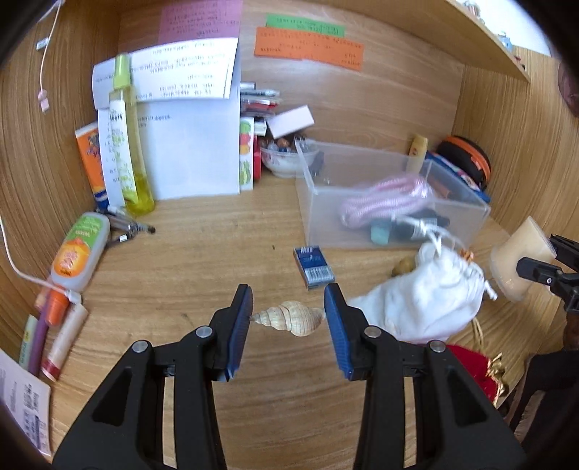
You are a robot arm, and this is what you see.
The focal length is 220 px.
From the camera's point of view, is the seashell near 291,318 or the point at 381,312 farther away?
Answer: the point at 381,312
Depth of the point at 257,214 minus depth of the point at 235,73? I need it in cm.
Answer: 7.6 centimetres
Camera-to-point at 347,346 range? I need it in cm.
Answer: 7.3 centimetres
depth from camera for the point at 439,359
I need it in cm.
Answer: 5.6 centimetres
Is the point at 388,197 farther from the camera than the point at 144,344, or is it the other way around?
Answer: the point at 388,197
